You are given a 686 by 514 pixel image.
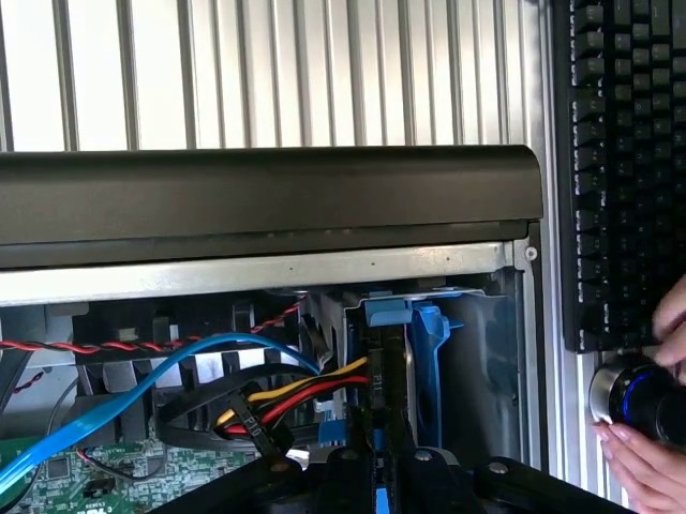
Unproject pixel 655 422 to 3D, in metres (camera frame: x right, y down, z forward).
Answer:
(0.236, 0.121, 0.314)

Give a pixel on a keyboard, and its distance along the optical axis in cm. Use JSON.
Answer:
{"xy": [622, 161], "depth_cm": 32.1}

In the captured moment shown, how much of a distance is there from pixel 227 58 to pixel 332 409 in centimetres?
25.0

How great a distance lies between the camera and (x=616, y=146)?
0.32m

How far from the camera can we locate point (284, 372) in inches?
7.79

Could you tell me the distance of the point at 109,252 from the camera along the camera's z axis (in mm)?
131

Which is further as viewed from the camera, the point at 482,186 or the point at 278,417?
the point at 482,186

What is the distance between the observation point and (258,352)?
0.676ft

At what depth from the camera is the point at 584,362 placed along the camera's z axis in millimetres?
359

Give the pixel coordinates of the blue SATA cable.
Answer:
[120,403]

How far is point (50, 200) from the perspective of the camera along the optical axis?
12.7 centimetres

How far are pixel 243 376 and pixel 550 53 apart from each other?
1.137 feet

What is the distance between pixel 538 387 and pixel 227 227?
0.13 m

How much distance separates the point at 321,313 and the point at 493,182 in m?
0.11

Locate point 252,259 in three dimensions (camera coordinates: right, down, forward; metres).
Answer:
(-0.030, -0.001, 0.139)

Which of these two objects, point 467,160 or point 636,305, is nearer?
point 467,160

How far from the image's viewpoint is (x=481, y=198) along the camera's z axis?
0.15m

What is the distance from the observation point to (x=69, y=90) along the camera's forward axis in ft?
0.93

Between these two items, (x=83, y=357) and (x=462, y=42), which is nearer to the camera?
(x=83, y=357)

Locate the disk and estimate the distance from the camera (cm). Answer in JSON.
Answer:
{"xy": [402, 353], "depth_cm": 16.8}
